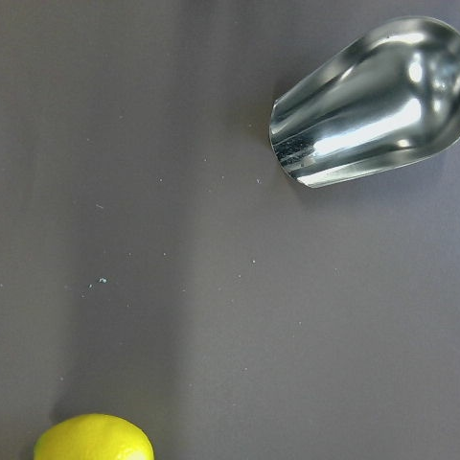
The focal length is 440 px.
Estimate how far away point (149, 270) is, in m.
0.347
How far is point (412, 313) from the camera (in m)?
0.353
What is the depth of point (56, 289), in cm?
34.7
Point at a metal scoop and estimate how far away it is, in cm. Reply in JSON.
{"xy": [379, 101], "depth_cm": 31.6}
